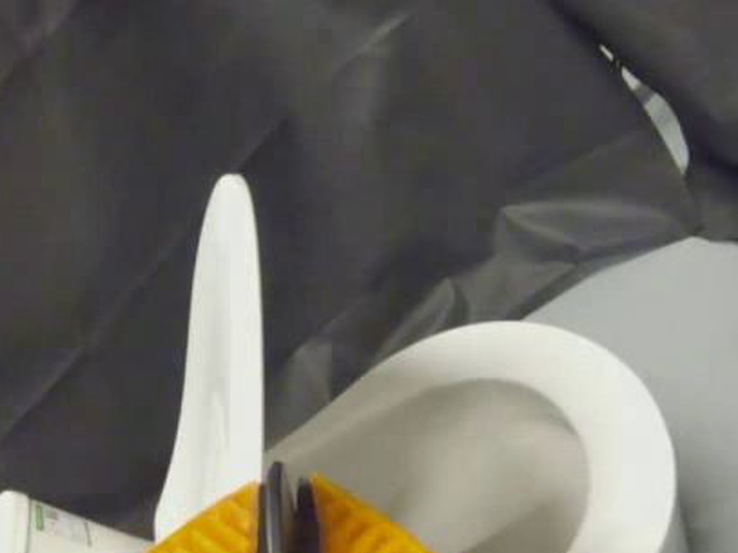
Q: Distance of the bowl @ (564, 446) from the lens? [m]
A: roughly 0.460 m
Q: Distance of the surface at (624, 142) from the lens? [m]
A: roughly 1.101 m
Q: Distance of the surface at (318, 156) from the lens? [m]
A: roughly 0.962 m
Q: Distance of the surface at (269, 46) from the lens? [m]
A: roughly 0.841 m
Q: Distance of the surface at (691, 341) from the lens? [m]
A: roughly 0.826 m
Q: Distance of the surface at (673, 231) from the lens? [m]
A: roughly 1.123 m
